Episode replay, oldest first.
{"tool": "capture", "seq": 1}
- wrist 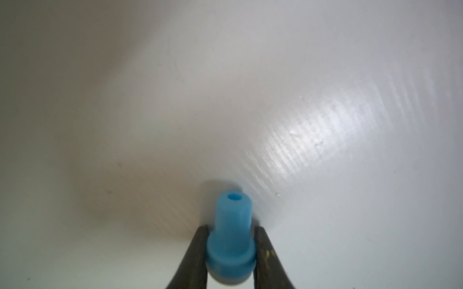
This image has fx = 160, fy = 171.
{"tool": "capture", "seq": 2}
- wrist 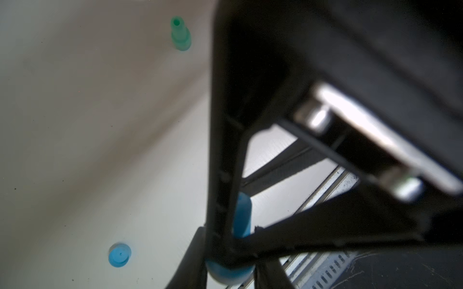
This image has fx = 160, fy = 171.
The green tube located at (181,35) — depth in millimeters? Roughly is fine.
about 216 mm

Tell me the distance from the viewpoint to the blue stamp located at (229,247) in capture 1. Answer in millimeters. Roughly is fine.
about 74 mm

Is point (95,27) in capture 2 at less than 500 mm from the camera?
yes

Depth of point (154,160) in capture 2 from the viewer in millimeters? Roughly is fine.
about 230 mm

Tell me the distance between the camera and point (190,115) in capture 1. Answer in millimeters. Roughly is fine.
about 73 mm

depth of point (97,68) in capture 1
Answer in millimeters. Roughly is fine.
about 66 mm

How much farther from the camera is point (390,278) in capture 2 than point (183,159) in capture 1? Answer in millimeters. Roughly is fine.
210 mm

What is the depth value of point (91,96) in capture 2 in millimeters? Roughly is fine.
about 216 mm

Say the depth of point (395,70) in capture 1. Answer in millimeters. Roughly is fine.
about 67 mm

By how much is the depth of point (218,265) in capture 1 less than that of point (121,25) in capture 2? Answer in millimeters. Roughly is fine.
148 mm

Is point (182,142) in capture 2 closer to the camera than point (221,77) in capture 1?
no

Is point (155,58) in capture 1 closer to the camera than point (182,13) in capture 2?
yes

